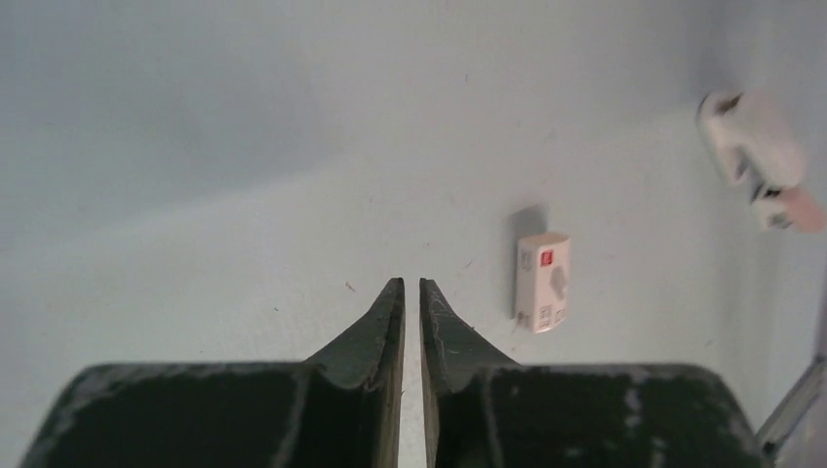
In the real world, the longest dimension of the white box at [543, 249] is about 5.8 centimeters.
